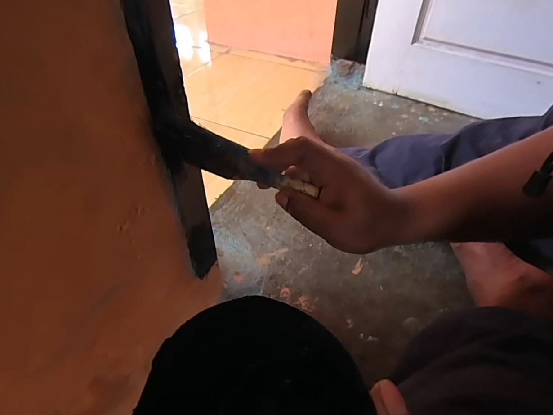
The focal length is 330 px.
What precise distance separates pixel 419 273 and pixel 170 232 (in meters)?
0.367

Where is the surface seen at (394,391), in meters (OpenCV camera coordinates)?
(0.052, 0.081, 0.148)

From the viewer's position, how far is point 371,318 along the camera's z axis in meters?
0.444

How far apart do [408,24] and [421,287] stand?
1.961 feet

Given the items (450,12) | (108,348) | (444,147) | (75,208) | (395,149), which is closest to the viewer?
(75,208)

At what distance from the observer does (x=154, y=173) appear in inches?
10.36

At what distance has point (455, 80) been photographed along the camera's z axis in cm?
76.6

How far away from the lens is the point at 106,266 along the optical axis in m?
0.242

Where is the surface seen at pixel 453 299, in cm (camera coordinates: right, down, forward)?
(24.7, 12.8, 46.6)

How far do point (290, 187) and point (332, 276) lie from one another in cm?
23.7

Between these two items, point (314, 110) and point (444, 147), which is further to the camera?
point (314, 110)

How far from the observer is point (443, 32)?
0.719 metres

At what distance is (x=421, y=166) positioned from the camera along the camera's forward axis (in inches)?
18.61

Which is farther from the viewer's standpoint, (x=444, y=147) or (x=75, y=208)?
(x=444, y=147)

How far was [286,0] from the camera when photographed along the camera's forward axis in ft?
3.386

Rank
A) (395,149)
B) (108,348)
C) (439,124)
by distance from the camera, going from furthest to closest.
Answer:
1. (439,124)
2. (395,149)
3. (108,348)

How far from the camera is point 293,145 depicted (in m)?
0.261

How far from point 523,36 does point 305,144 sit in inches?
26.16

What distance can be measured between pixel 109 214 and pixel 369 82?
0.815 m

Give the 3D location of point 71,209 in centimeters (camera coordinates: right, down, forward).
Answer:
(-12.5, 0.1, 20.4)

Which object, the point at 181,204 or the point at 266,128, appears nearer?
the point at 181,204

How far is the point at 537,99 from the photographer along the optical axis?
0.693m

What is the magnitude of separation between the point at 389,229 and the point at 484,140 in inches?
10.80
